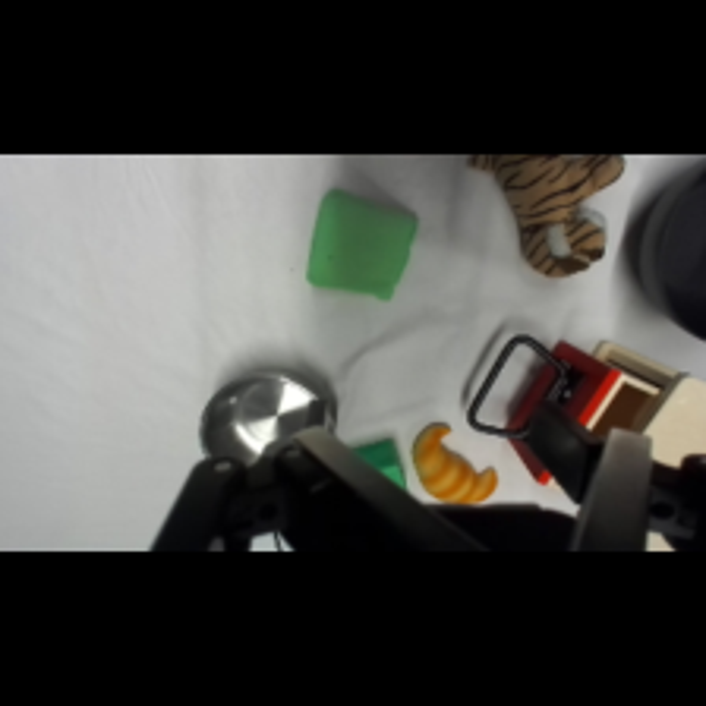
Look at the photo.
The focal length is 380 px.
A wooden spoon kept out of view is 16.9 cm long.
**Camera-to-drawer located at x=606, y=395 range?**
31.3 cm

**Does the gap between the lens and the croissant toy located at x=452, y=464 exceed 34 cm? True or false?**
true

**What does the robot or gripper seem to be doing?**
It seems to be reaching toward the small red drawer unit, perhaps to open or close it.

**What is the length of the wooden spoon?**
16.9 cm

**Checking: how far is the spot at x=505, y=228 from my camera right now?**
36.8 cm

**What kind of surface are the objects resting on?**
They are resting on a white, slightly wrinkled cloth-like surface.

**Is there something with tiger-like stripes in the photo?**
Yes, there is.

